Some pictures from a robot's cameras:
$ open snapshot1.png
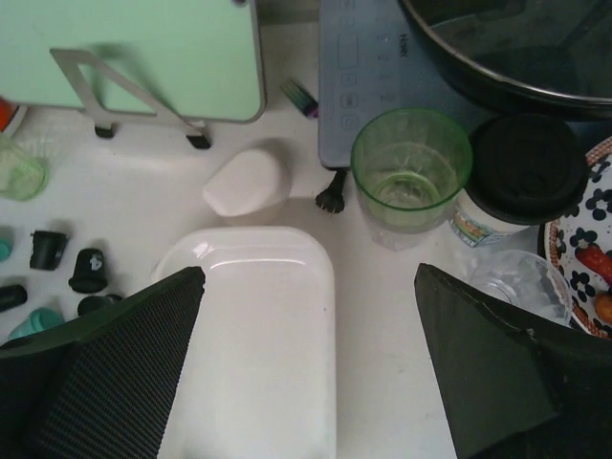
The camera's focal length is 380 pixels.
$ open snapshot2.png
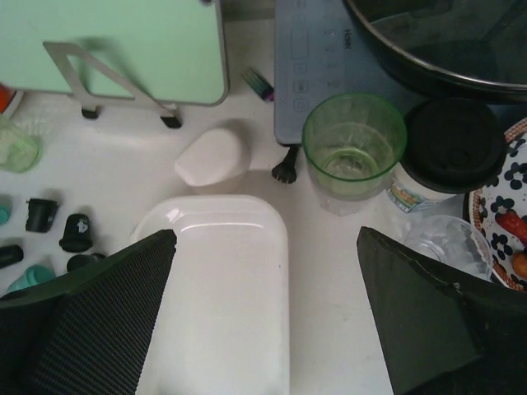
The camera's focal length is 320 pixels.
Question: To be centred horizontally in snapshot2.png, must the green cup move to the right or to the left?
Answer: Left

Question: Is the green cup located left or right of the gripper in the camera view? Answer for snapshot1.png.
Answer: Right

